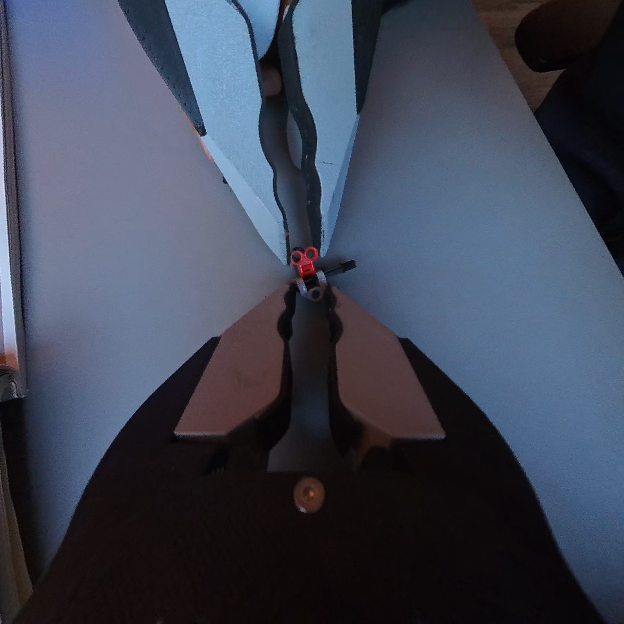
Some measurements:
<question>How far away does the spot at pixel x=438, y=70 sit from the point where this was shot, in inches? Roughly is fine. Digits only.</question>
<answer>8</answer>
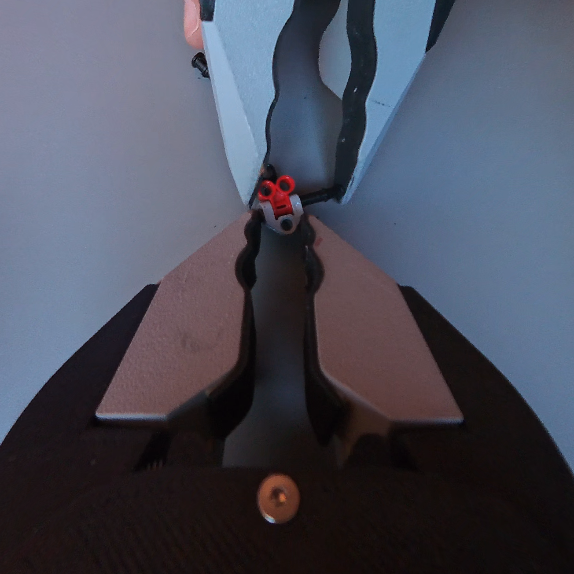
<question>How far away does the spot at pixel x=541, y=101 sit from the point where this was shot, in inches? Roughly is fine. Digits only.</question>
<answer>8</answer>
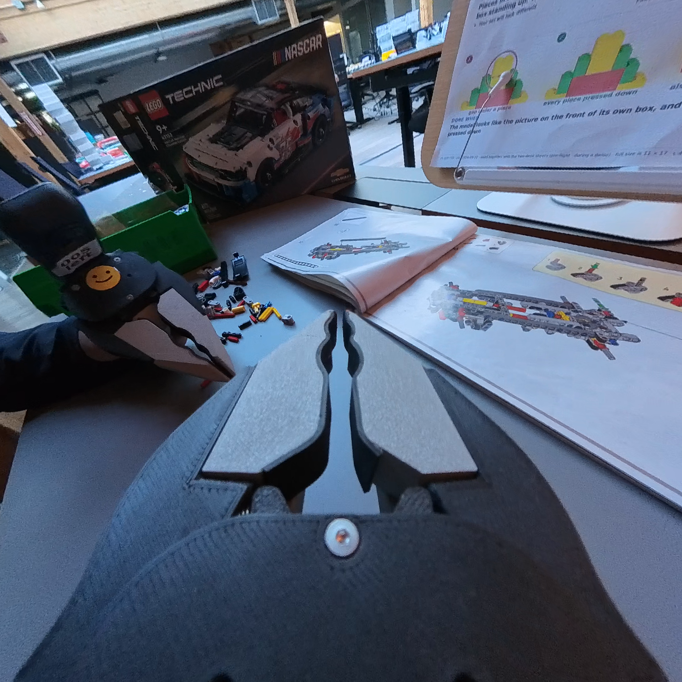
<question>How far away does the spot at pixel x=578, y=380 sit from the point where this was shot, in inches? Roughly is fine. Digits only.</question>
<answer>8</answer>
